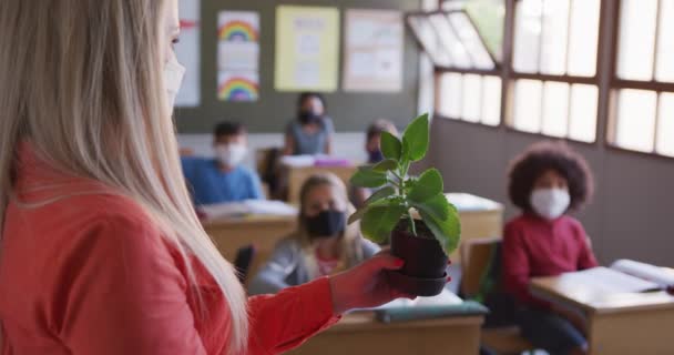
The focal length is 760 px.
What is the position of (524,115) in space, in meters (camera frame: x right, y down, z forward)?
(1.73, -0.57, 7.05)

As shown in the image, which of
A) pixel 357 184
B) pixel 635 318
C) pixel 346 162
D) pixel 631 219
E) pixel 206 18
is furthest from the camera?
pixel 206 18

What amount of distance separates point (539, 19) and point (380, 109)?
2448 mm

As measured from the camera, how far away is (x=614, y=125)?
18.8 ft

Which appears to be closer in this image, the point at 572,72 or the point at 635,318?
the point at 635,318

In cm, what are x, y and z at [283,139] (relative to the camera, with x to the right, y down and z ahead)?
(-59, -42, 835)

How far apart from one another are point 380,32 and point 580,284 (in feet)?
19.3

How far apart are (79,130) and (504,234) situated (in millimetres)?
3154

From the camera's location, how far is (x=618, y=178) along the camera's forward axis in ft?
18.5

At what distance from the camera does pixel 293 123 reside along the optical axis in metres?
7.67

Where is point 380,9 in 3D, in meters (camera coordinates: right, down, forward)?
(0.49, -1.89, 8.59)

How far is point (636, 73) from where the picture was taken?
5.45m

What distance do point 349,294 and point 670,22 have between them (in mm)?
4635

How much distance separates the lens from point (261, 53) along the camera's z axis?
8.17 metres

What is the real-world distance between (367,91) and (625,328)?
234 inches

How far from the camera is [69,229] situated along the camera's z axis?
2.46 ft

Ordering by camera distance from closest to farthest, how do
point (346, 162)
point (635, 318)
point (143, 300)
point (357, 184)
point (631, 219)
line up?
point (143, 300), point (357, 184), point (635, 318), point (631, 219), point (346, 162)

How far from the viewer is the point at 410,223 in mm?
1219

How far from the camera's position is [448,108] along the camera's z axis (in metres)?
8.62

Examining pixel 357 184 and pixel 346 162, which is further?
pixel 346 162

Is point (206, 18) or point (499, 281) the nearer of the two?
point (499, 281)

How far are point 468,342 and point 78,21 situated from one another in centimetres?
224

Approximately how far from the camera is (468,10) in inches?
302
